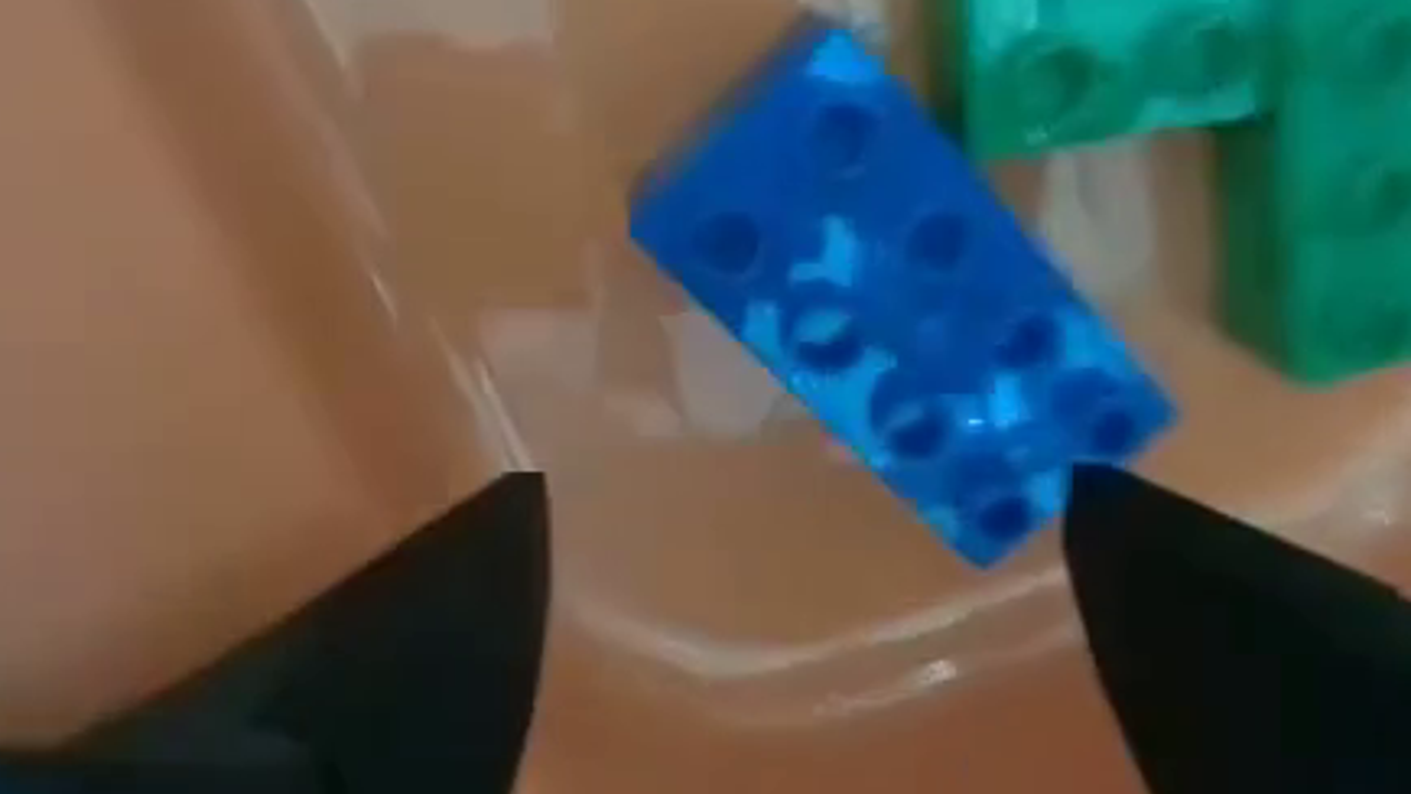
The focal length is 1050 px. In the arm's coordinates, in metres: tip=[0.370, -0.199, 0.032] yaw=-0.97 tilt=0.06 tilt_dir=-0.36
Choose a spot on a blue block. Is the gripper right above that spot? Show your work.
Blue block: pixel (820, 219)
Where the gripper would land: (770, 396)
Offset right in the picture ~ 0.003 m
Offset up in the picture ~ 0.027 m
Picture right, in the arm's axes = (cos(yaw), sin(yaw)) = (cos(-0.97), sin(-0.97)) = (0.565, -0.825)
Picture up, in the arm's axes = (-sin(yaw), cos(yaw)) = (0.825, 0.565)
Move = offset right * picture right + offset up * picture up = 0.003 * (0.565, -0.825) + 0.027 * (0.825, 0.565) = (0.024, 0.013) m
Target = tip + move = (0.370, -0.199) + (0.024, 0.013) = (0.394, -0.186) m
Length of the move = sqrt(0.024**2 + 0.013**2) = 0.027 m
Lined up (within 0.02 m)? 0.027 >= 0.02, so no
